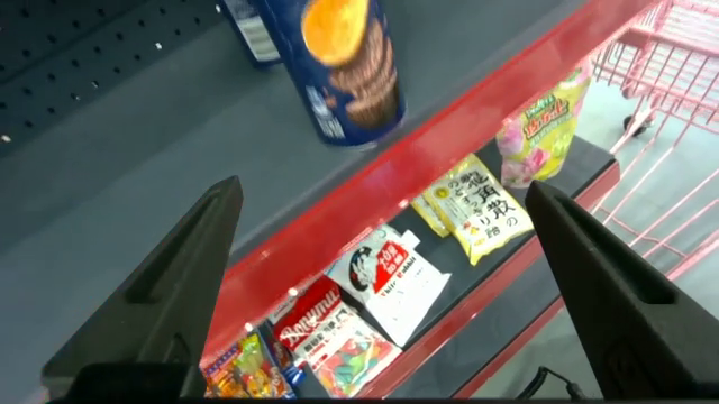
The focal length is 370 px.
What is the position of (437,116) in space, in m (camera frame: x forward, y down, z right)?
(0.249, -0.064, 0.054)

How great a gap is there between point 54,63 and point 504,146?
584mm

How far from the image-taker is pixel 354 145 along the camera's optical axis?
24.0 cm

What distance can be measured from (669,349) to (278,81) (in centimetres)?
31.0

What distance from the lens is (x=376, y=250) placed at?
61.9 centimetres

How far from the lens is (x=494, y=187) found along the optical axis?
0.656 m

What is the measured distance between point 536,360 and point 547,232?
1.019m

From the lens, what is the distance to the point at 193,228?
9.9cm

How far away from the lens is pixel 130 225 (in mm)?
271

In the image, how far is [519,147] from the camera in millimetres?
595

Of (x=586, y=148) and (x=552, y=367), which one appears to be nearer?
(x=586, y=148)

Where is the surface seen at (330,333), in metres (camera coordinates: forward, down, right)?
(0.576, 0.189, -0.040)

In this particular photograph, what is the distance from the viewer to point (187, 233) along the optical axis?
0.319ft

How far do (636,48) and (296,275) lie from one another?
0.667 m

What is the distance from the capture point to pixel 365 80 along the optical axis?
0.659 ft

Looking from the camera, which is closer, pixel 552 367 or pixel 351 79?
pixel 351 79

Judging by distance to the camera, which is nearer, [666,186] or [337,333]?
[337,333]

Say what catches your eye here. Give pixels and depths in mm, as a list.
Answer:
- blue can [342, 67]: 193 mm
